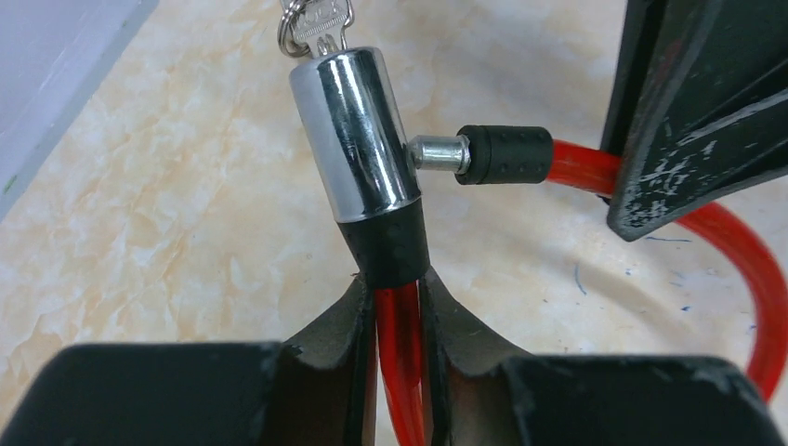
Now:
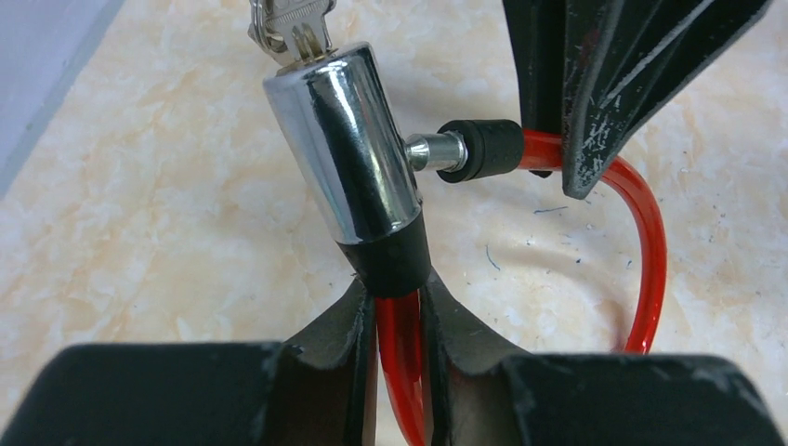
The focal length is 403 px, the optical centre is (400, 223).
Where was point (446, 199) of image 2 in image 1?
[540, 199]
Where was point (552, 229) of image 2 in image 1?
[663, 262]
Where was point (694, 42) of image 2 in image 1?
moved
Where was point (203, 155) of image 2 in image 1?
[285, 91]
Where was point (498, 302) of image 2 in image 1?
[574, 331]
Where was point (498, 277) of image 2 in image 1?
[581, 302]
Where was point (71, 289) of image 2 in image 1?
[138, 205]
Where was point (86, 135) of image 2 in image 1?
[174, 47]
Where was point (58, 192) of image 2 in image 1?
[140, 103]
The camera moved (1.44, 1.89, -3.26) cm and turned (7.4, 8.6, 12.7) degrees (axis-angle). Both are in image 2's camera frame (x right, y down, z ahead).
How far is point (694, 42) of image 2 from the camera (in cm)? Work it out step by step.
Same point in image 1: it moved, so can't triangulate
Estimated depth ≈ 12.4 cm
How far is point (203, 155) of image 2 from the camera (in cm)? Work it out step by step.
Same point in image 1: (285, 91)
Lens distortion: small
Corrected for the turn = (285, 91) rotated by (-7.4, -8.6, -12.7) degrees = (199, 176)
Shift in y = 176 − 155 = 21 px
Pixels from centre = 176 − 223 = -47 px
Depth = (focal length × move down − pixels from centre × move ahead) / shift = (403 × 1.89 − (-47) × (-3.26)) / 21 = (761.67 − 153.22) / 21 = 608.45 / 21 = 29.0 cm
